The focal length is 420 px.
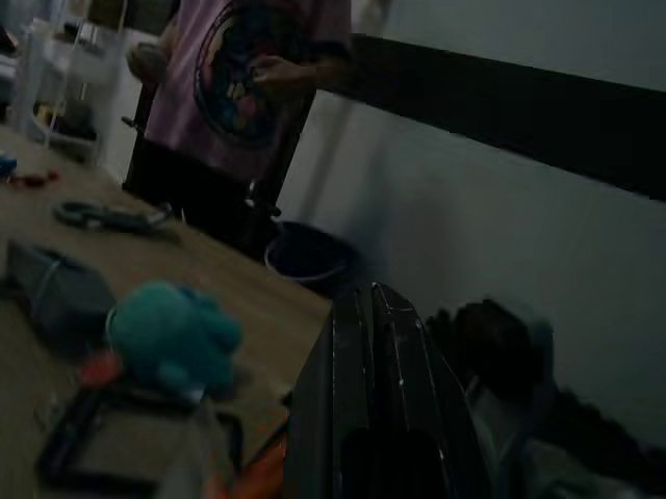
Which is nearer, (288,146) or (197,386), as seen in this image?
(197,386)

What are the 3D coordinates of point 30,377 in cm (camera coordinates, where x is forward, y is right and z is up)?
(27.7, -20.9, -8.9)

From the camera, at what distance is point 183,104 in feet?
3.174

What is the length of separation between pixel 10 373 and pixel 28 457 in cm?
7.5

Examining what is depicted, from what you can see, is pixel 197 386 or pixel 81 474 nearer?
pixel 81 474

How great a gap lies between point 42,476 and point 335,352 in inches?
9.40

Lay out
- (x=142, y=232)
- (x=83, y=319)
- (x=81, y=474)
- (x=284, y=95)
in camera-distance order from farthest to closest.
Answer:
(x=284, y=95) → (x=142, y=232) → (x=83, y=319) → (x=81, y=474)

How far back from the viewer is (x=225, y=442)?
0.288 metres

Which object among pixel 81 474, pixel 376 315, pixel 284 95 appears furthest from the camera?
pixel 284 95

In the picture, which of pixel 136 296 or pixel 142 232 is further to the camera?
pixel 142 232

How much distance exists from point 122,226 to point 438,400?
56.7 cm

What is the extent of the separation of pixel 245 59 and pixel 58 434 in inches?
36.61

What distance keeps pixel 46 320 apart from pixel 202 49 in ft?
2.790

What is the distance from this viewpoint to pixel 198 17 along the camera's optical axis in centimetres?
97.3

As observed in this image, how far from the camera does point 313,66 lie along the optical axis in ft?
3.312

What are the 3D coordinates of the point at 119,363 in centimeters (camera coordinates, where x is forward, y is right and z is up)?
(30.1, -16.1, -8.5)

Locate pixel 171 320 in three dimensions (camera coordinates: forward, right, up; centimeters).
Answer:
(31.2, -12.6, -5.5)

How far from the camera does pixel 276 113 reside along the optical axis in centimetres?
104.1

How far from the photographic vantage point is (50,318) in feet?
0.995

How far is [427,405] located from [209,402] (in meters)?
0.287

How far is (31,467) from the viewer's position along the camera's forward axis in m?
0.222

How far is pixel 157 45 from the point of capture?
1014 millimetres

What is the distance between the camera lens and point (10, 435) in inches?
9.28
